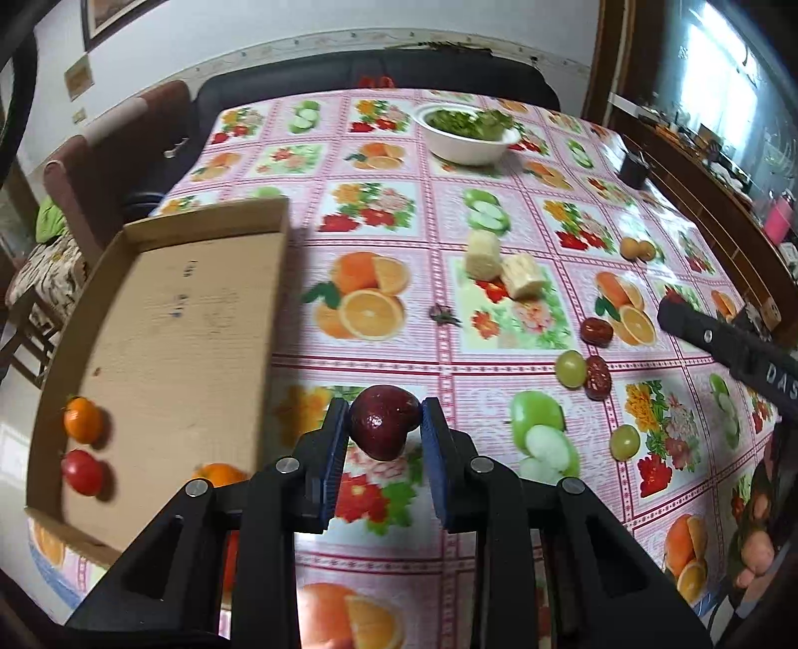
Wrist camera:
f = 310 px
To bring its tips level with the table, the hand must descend 4.8 centimeters.
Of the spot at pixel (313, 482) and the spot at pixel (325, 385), the spot at pixel (313, 482) is higher.
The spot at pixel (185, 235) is 1.7 centimeters above the table.
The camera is 17.5 centimeters above the table.
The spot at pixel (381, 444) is 6.3 centimeters above the table.
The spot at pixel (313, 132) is 1.7 centimeters above the table.
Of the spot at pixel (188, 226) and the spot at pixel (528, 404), the spot at pixel (528, 404) is lower.
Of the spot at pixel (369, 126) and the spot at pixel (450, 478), the spot at pixel (369, 126) is lower.
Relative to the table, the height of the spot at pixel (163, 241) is 1.6 centimeters.
